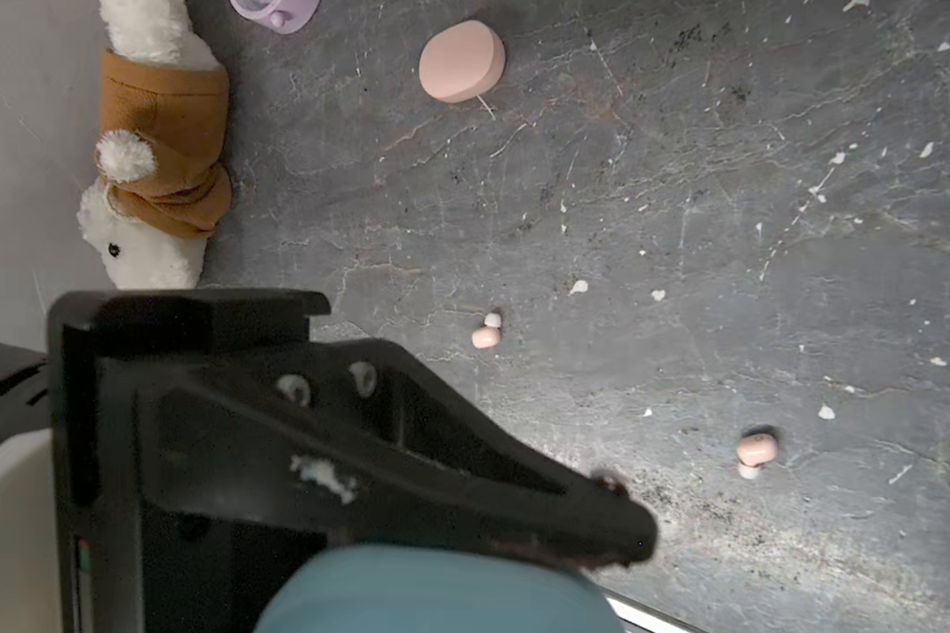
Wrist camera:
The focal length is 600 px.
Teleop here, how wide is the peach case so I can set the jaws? 2.4 in.
